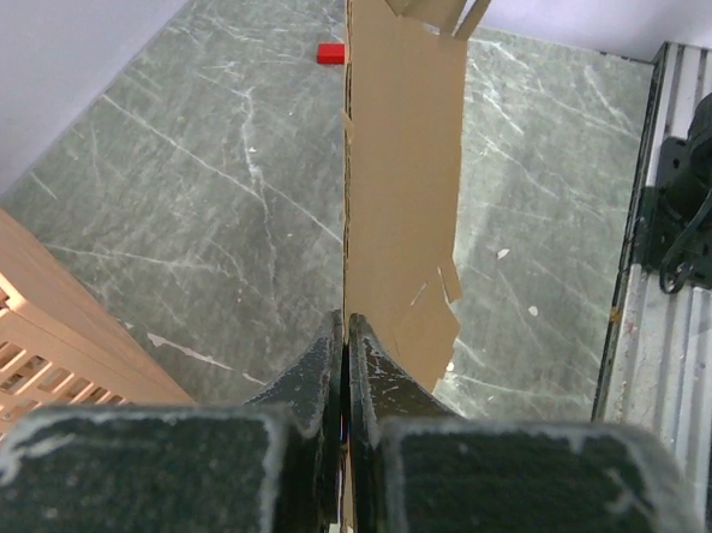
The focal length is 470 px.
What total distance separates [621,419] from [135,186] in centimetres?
58.6

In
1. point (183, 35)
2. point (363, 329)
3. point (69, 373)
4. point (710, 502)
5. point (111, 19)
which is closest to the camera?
point (363, 329)

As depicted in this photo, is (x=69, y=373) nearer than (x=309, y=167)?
Yes

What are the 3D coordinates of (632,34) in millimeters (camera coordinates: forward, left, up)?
(668, -396, 333)

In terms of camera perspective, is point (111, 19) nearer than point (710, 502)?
No

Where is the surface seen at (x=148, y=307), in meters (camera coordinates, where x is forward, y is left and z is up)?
(0.497, 0.221, -0.044)

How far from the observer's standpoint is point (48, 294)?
0.887ft

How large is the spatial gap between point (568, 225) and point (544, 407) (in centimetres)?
21.0

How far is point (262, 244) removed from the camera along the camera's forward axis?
529 mm

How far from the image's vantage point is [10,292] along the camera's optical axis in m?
0.201

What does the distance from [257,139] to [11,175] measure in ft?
1.035

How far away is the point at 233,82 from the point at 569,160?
0.461 metres

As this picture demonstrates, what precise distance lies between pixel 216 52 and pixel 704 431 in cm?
74.8

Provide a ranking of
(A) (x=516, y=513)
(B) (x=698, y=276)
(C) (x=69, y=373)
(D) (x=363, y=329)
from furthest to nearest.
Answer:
(B) (x=698, y=276) > (C) (x=69, y=373) > (D) (x=363, y=329) > (A) (x=516, y=513)

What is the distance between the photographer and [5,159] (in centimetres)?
57.9

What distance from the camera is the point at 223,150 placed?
1.963 ft

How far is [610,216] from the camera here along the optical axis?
53.1 cm

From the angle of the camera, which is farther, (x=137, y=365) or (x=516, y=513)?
(x=137, y=365)

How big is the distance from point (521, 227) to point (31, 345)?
0.467 metres

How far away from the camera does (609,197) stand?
1.785ft

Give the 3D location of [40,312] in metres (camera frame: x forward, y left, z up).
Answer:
(0.210, 0.143, -0.021)

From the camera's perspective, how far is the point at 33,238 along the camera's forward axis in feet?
1.711

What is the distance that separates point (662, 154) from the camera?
1.847 feet
